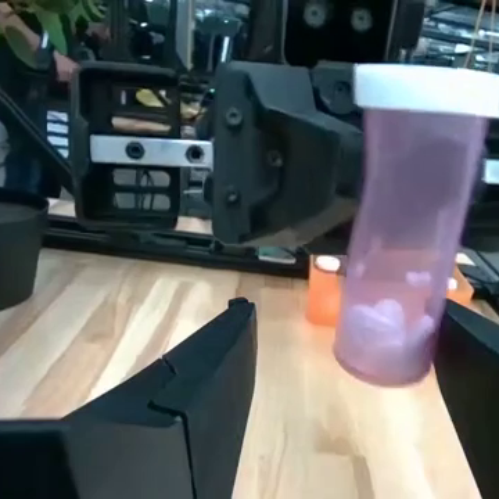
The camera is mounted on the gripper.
### Describe the move, relative to the hand, that would put the fingertips at the bottle at (x=408, y=264). No need to be exact. Say it as you would aloud.
right one centimetre, up two centimetres, back two centimetres

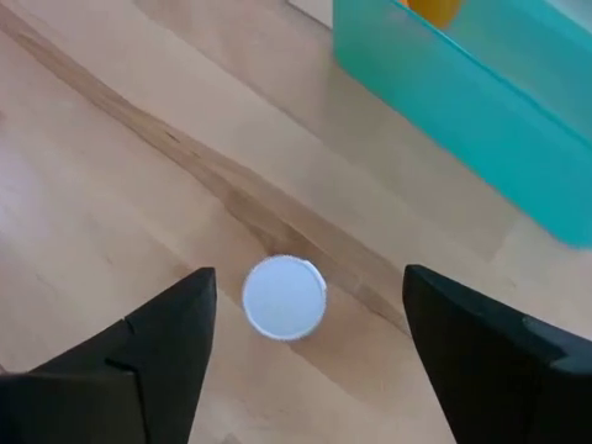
### Describe the move, relative to the hand, that would put the fingertips at the teal bin at (x=506, y=136). No need to be exact. Say it as you would aloud.
right eight centimetres, up three centimetres, forward six centimetres

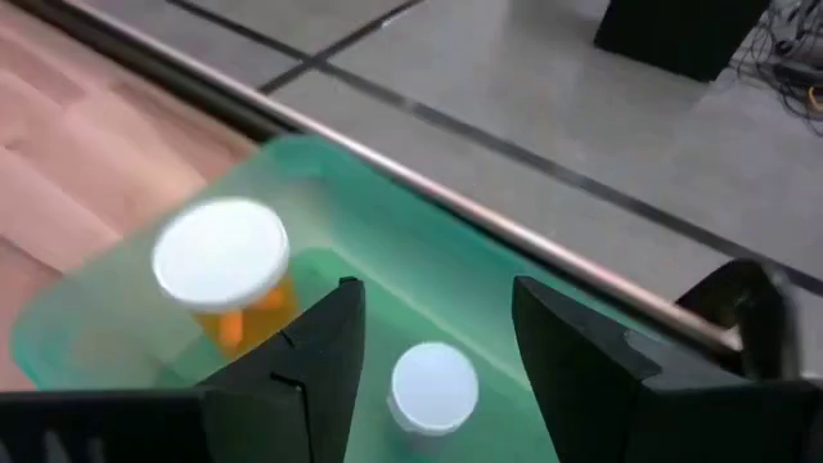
### Describe the move, relative to the hand, that would put the fingertips at the green bin at (x=385, y=205). No need to be exact. Say it as you would aloud.
left two centimetres, up zero centimetres, forward eight centimetres

